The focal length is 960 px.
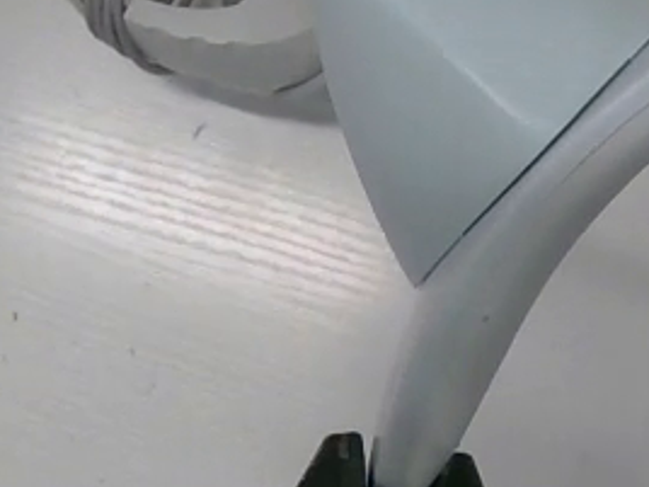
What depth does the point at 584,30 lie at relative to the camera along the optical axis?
115 mm

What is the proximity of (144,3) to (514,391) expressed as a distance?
20.9 cm

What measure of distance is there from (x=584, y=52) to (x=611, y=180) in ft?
0.05

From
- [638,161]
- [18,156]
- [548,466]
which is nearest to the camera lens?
[638,161]

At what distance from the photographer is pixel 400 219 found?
5.00 inches

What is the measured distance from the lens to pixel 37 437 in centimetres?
41.4

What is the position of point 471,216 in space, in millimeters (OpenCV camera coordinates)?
(18, -3, 117)

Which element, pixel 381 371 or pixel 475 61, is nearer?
pixel 475 61

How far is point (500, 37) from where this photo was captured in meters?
0.12

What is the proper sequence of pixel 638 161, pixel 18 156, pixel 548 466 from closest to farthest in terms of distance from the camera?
pixel 638 161
pixel 548 466
pixel 18 156

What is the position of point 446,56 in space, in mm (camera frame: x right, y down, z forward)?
(15, -22, 117)

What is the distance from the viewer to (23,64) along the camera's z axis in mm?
424

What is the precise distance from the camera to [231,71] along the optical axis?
35.9 cm

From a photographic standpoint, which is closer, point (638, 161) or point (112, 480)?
point (638, 161)

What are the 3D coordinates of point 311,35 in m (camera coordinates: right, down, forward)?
(-0.003, -0.070, 0.336)

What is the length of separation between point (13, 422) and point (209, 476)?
0.09 metres

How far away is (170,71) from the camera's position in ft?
1.25

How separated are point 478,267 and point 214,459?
1.028 feet

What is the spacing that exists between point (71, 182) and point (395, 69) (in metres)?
0.32

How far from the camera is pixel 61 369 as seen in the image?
1.363 ft

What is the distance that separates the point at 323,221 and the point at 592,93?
0.988ft

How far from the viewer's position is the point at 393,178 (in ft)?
0.41

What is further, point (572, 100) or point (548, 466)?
point (548, 466)
